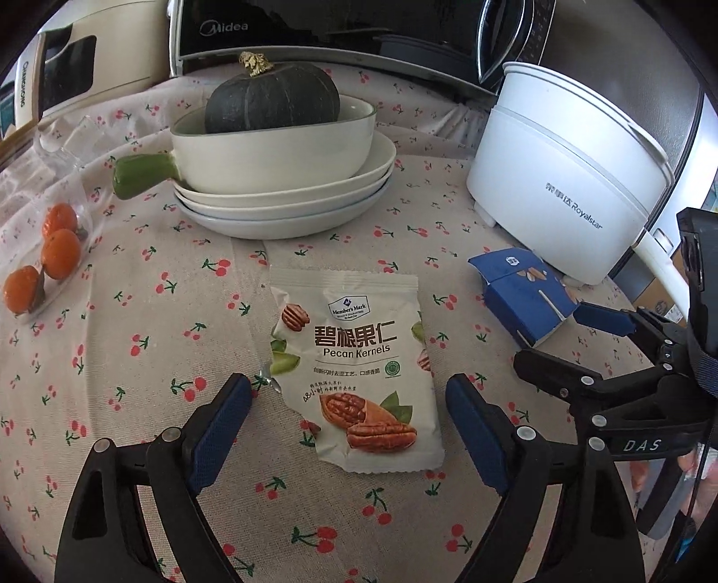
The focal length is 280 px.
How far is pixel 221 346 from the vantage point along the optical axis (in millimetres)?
121

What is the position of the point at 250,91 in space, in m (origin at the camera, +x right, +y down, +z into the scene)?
(-0.061, -0.128, 0.122)

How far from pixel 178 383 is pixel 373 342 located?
0.09 meters

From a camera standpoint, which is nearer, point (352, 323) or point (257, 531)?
point (257, 531)

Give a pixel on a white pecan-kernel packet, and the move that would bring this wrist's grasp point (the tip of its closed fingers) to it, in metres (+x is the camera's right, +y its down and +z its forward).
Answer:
(354,358), offset (0.002, -0.009, -0.008)

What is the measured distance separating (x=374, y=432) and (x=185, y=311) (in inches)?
4.41

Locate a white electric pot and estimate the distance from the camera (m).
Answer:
[560,179], 0.163 m

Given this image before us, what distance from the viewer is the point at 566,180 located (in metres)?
0.16

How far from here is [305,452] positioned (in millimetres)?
101

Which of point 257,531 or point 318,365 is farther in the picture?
point 318,365

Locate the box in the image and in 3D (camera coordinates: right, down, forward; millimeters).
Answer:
(520, 292), at (109, -7, 153)

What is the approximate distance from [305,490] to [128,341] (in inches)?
4.51

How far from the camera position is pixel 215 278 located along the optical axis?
5.71 inches

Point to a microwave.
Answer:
(337, 27)

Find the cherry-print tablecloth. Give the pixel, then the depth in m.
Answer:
(157, 314), 0.123 m

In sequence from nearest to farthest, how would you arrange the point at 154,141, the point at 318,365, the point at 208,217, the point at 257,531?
1. the point at 257,531
2. the point at 318,365
3. the point at 208,217
4. the point at 154,141

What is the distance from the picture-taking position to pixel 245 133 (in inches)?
4.45

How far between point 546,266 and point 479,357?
113 mm

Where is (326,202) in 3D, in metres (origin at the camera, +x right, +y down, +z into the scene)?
(-0.014, -0.056, 0.147)

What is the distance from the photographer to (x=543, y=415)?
120mm

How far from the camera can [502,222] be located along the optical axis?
9.00 inches

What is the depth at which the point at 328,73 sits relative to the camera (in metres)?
0.21

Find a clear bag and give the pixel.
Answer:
[49, 255]
